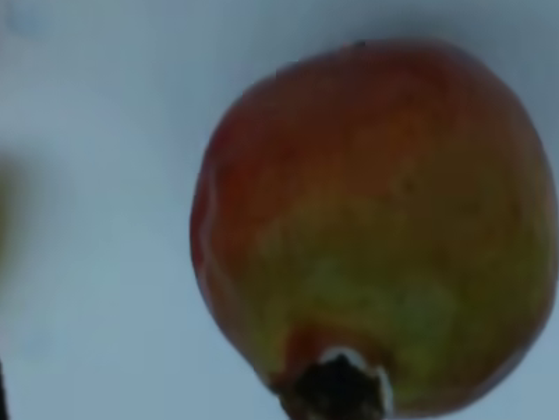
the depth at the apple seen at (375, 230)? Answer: 15.2 centimeters
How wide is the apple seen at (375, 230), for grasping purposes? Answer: 7.7 centimeters
